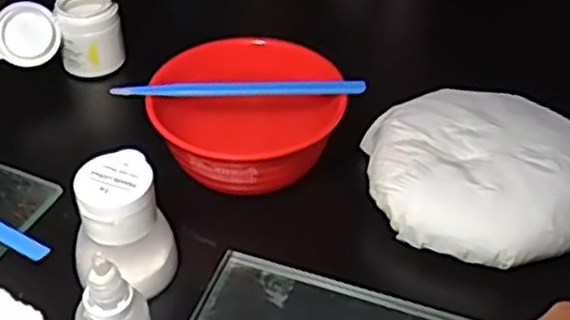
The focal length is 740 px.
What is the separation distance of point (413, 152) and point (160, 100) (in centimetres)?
14.3

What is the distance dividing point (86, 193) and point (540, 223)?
0.711 feet

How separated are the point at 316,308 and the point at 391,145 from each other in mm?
99

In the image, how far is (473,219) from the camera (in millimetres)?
371

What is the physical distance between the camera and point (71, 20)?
48.8cm

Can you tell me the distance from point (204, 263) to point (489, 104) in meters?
0.181

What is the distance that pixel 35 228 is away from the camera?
403 mm

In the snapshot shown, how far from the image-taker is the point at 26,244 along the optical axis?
0.387 metres

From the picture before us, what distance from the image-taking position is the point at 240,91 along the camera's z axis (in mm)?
412

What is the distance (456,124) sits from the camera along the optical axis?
16.25 inches

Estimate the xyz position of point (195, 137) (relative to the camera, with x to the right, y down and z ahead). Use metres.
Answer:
(-0.052, -0.013, 0.429)

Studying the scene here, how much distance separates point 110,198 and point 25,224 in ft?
0.299

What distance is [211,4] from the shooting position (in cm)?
81.6

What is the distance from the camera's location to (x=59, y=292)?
369 mm

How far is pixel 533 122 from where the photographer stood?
0.407m

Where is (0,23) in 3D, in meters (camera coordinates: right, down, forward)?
(-0.187, -0.090, 0.472)

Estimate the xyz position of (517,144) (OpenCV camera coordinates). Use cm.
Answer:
(12.1, -0.9, 39.3)
